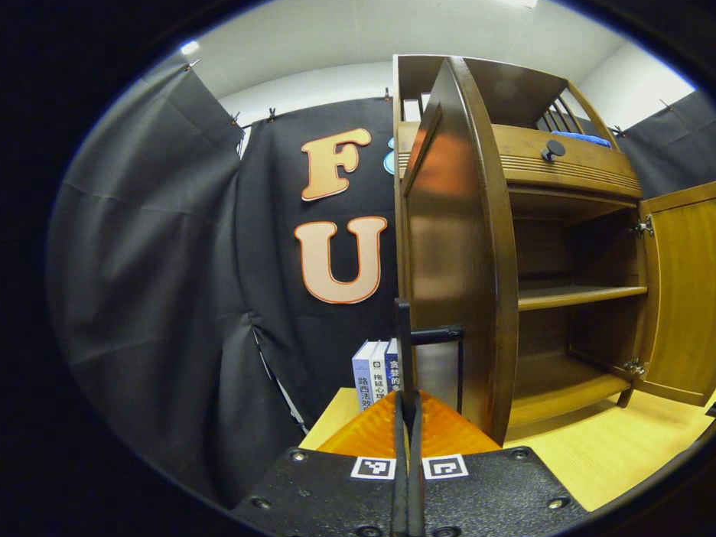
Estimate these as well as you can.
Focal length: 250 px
<question>Between the spot at (x=593, y=275) and the spot at (x=223, y=375), what's the distance? Measure in mm.</question>
<answer>1214 millimeters.</answer>
<question>Give me the range from the camera to the spot at (x=593, y=275). Measure in mm.</question>
<answer>452 millimeters.</answer>
<question>distance camera the spot at (x=371, y=375)
Measure in mm.</question>
<answer>476 millimeters.</answer>
